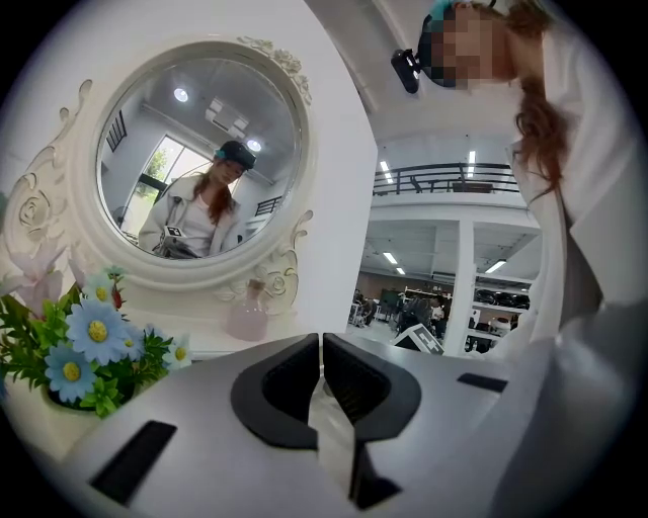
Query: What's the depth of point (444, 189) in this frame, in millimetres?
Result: Maybe 2258 mm.
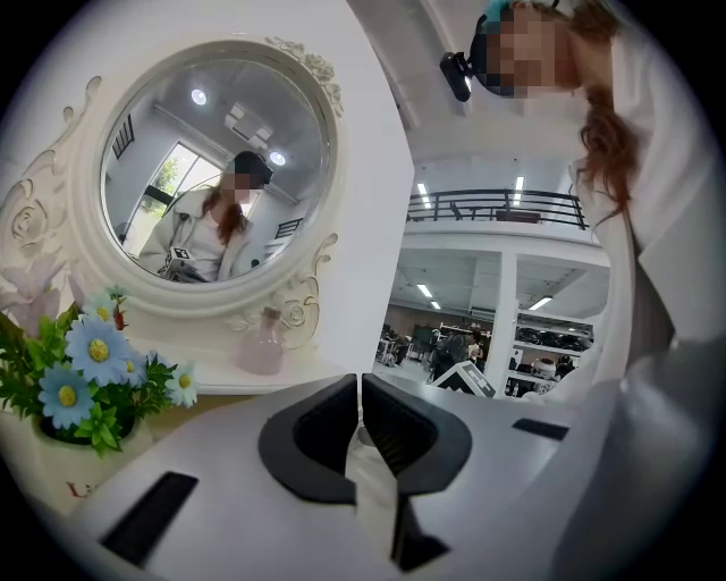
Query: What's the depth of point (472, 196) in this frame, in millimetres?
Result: Maybe 2602 mm.
